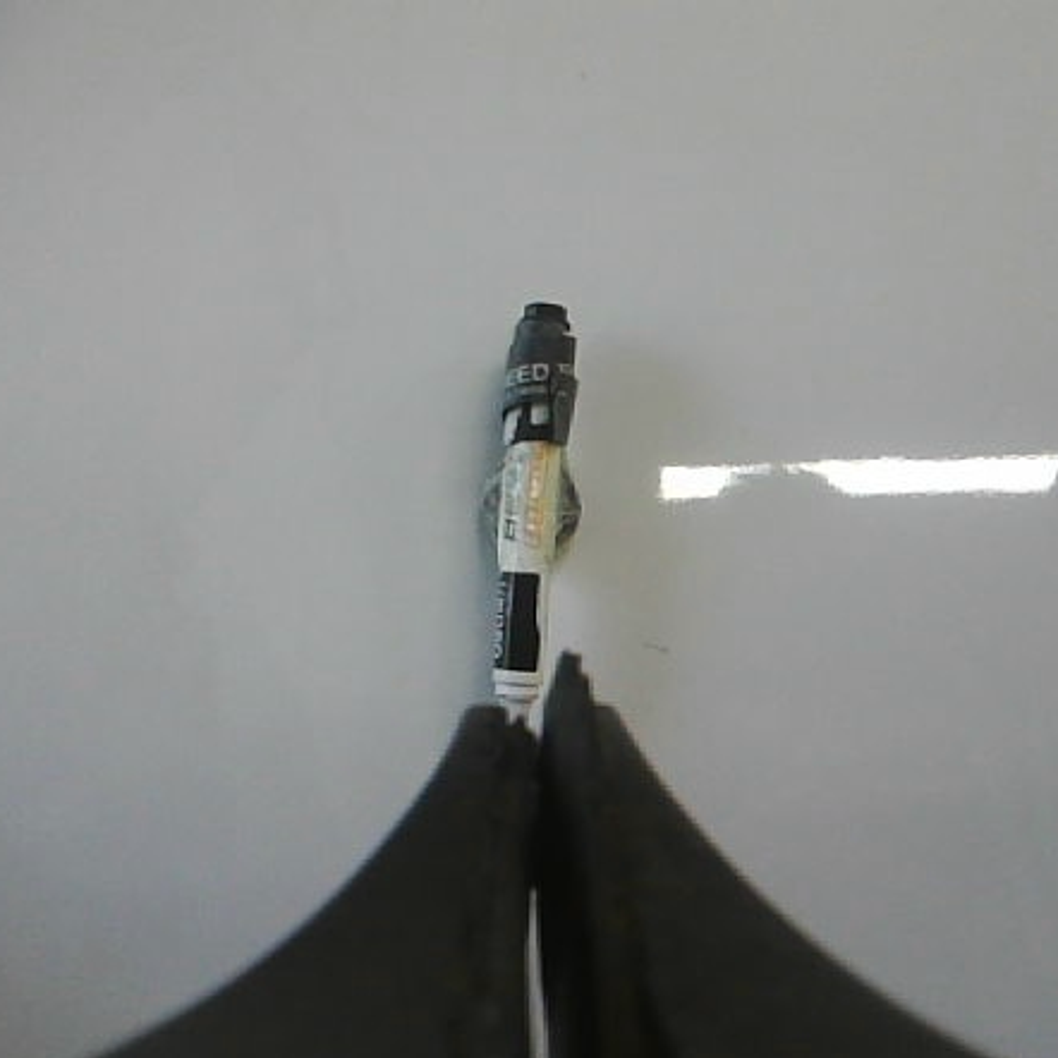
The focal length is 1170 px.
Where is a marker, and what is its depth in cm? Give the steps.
Position in the image: (534, 508)
Endpoints: (533, 702), (541, 305)
Span in the image = √((541 − 533)² + (702 − 305)²) = 397 px
True span ≈ 11.7 cm
Depth = focal length × true span / span in the image = 1170 × 11.7 / 397 = 34.5 cm
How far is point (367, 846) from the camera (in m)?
0.361
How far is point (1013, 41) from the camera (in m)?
0.368
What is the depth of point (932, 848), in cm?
35.3
